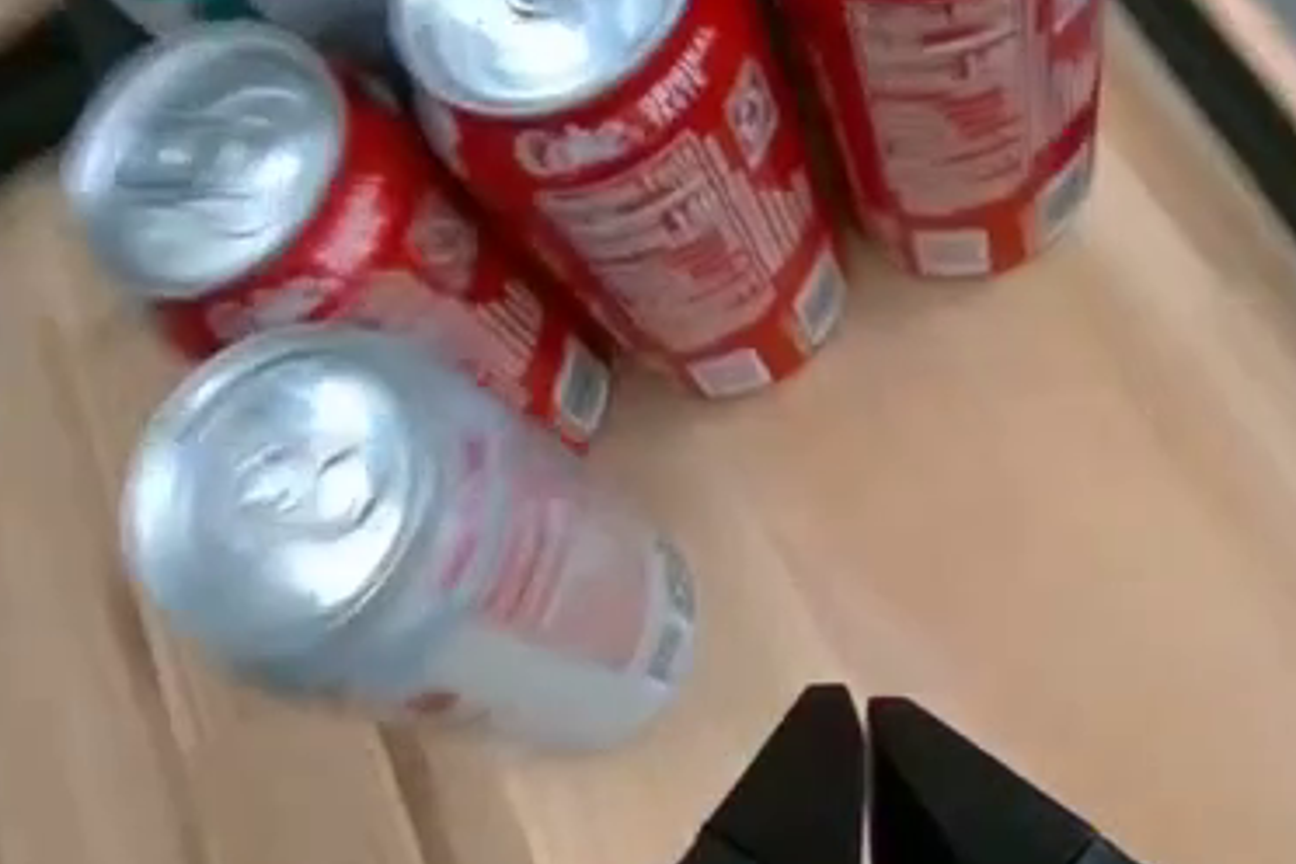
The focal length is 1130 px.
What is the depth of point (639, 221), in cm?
20.4
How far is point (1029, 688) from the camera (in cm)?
26.0
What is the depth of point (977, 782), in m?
0.084
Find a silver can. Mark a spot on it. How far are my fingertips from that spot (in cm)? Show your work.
Where the fingertips would meet: at (885, 733), depth ≈ 10.9 cm
Silver can: at (395, 548), depth ≈ 17.0 cm
Forward = object depth - fingertip depth = 17.0 - 10.9 = 6.1 cm
Right of the fingertips ≈ -6.8 cm
Down from the fingertips ≈ -1.7 cm
Distance = √(forward² + right² + down²) = √(6.1² + (-6.8)² + (-1.7)²) = 9.3 cm
